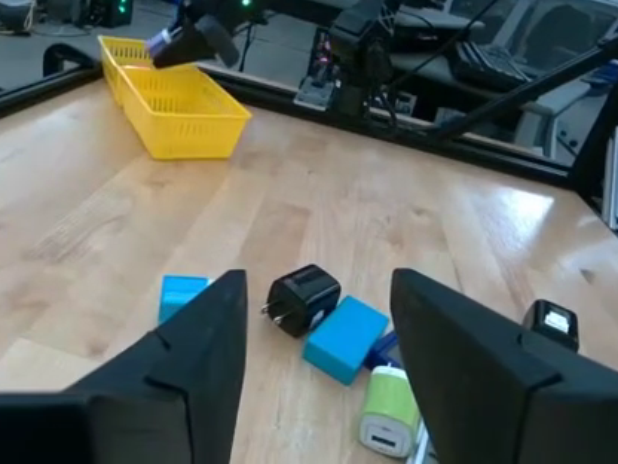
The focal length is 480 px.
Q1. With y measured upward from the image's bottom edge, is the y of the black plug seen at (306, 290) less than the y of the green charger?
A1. No

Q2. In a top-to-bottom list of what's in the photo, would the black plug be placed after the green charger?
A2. No

